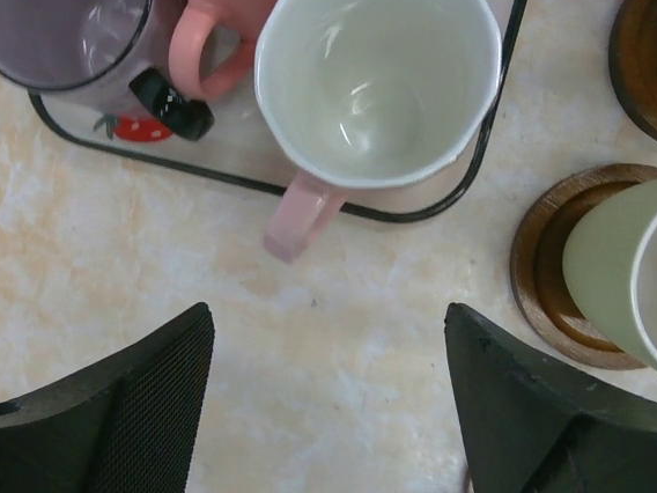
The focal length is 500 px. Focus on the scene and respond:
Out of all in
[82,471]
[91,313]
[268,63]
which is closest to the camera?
[82,471]

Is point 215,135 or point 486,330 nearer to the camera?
point 486,330

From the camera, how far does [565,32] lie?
0.877ft

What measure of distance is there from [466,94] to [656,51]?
0.492 ft

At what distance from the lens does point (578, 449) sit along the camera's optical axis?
0.07 meters

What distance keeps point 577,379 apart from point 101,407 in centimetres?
8.1

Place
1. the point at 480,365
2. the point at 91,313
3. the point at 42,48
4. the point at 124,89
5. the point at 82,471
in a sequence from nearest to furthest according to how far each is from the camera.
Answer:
the point at 82,471
the point at 480,365
the point at 124,89
the point at 42,48
the point at 91,313

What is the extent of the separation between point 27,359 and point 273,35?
0.27 meters

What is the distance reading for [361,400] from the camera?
29.4 cm

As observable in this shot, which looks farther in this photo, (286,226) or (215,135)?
(215,135)

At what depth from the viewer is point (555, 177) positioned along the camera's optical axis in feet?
0.89

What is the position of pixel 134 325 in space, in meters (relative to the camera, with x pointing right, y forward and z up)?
(-0.120, 0.309, -0.049)

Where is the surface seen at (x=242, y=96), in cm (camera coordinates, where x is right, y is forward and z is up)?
(-5.0, 28.9, 8.6)

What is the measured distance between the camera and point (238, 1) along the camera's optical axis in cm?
19.5

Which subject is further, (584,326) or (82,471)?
(584,326)

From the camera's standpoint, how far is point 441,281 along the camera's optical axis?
0.28 metres

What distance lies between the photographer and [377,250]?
287 millimetres

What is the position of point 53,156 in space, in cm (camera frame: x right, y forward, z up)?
(-17.1, 30.9, 5.6)

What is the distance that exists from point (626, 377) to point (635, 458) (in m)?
0.26

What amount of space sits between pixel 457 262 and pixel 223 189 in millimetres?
142

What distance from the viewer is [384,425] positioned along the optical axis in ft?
0.96

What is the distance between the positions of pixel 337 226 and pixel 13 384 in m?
0.24

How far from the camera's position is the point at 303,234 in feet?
0.62
